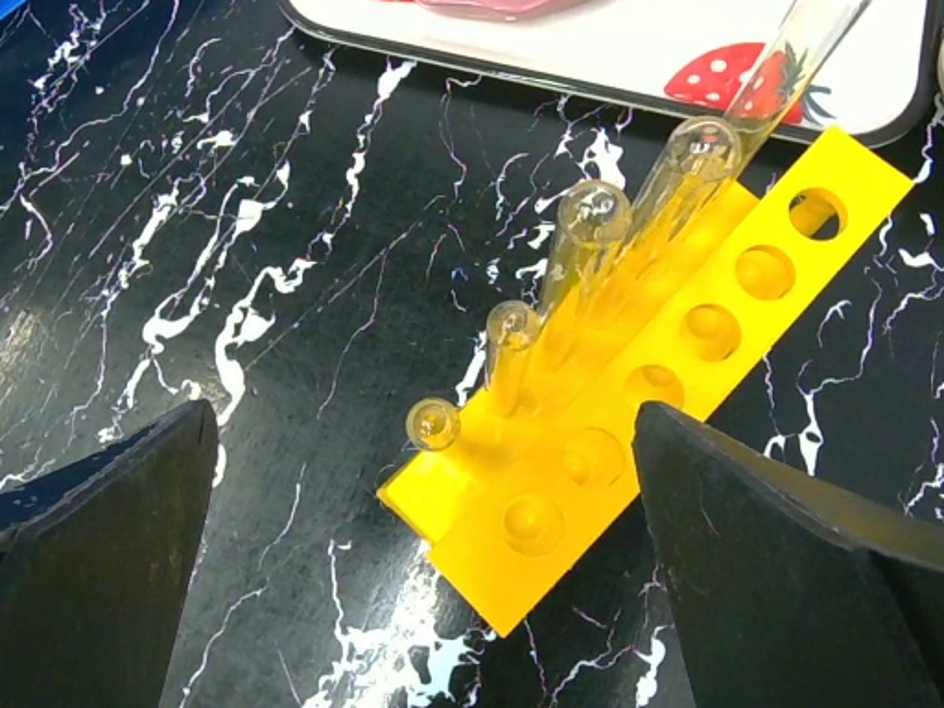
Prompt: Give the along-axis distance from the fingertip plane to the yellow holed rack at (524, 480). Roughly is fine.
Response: 4 centimetres forward.

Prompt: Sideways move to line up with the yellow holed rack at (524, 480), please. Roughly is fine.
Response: Approximately 3 centimetres right.

